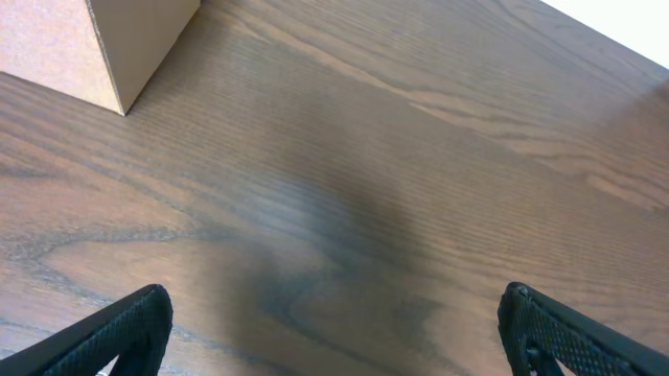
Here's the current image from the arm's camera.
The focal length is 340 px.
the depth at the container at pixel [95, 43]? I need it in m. 0.181 meters
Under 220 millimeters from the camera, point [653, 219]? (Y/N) N
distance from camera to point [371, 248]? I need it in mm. 255 millimeters
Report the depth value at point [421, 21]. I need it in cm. 40.3 centimeters
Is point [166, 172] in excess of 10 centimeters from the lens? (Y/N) Y
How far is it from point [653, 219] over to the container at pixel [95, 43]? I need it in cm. 55.2 centimeters
